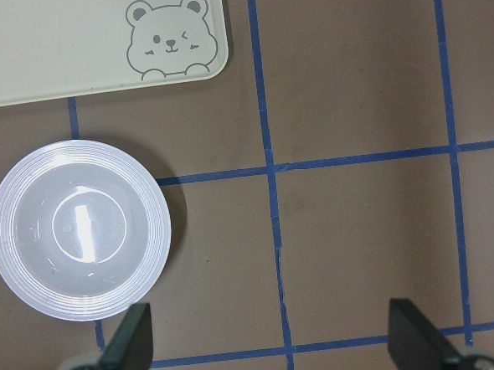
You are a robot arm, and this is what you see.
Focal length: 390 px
> What is the projected distance from the fingertips to the plate at pixel (79, 217) along the approach direction?
33.5 cm.
> For the next grasp on the plate at pixel (79, 217), shift left or shift right?
Left.
